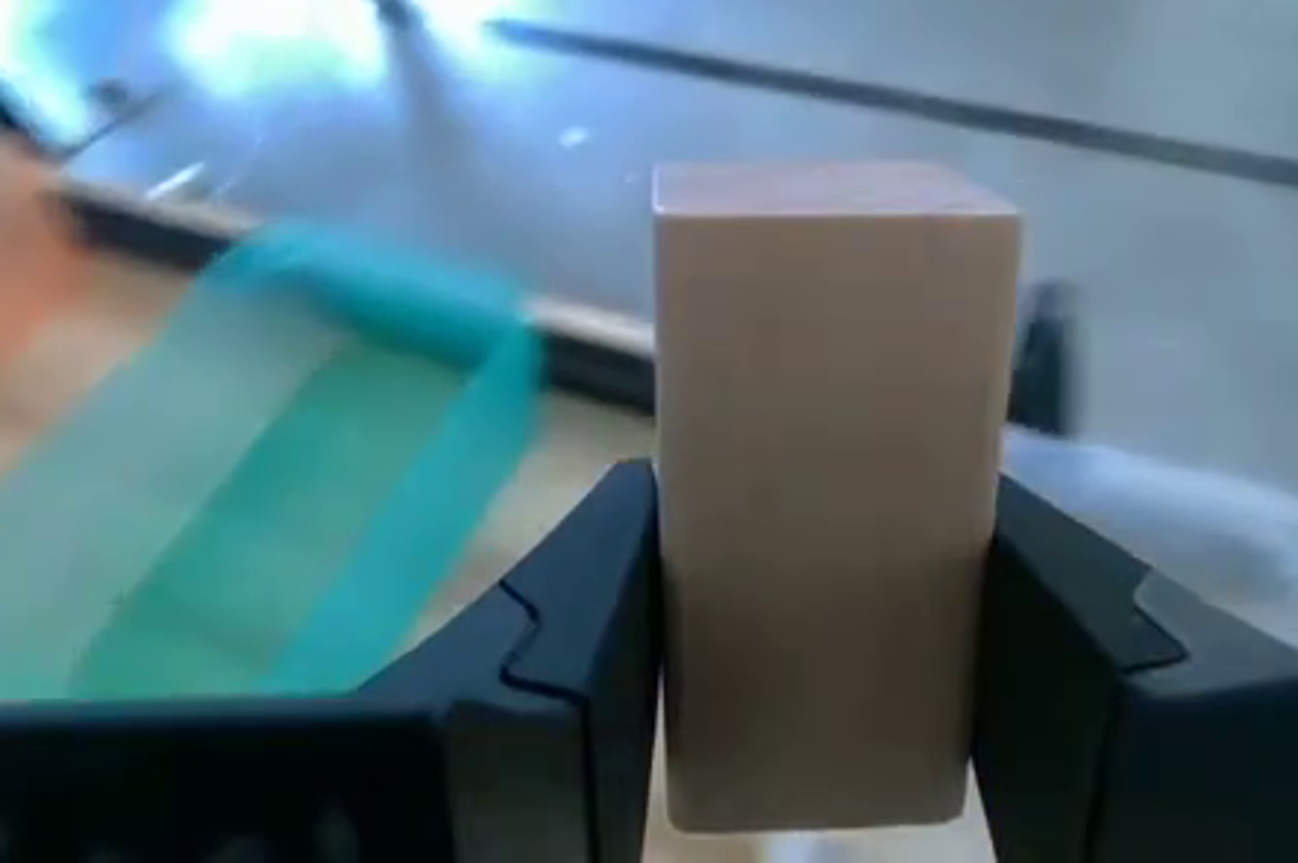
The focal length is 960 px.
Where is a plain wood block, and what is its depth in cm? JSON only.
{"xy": [835, 262], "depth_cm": 7.6}
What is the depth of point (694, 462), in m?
0.081
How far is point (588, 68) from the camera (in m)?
2.153
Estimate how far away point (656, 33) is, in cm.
222.7
